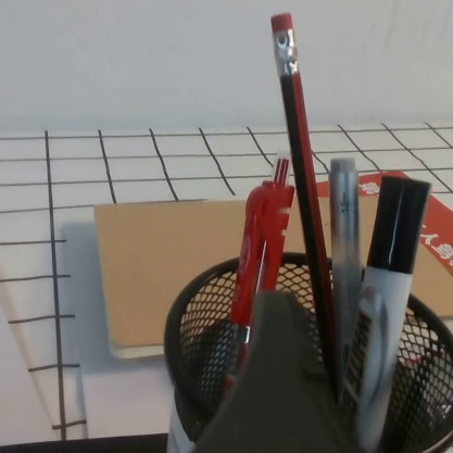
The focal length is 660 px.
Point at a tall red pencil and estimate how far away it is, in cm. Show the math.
Position in the image: (281, 23)
Edges: (279, 14), (336, 374)
Span in pixels = √((336 - 279)² + (374 - 14)²) = 364 px
Real span ≈ 12.4 cm
Depth = focal length · real span / span in pixels = 660 · 12.4 / 364 = 22.5 cm
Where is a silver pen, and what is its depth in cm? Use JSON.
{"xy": [347, 262], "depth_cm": 22.6}
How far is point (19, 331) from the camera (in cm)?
37.8
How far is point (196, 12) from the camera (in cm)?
57.2
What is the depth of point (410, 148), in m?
0.631
